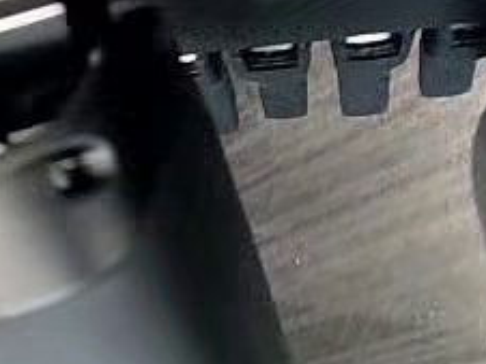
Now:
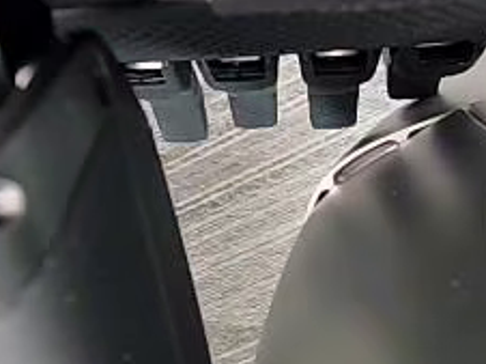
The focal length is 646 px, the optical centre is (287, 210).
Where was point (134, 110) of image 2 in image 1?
on the gripper
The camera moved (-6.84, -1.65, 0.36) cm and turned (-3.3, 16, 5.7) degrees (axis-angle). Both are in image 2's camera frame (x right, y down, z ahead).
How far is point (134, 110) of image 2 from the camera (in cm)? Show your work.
Match in image 1: it moves with the camera, so can't triangulate
Depth by eye ≈ 7.1 cm
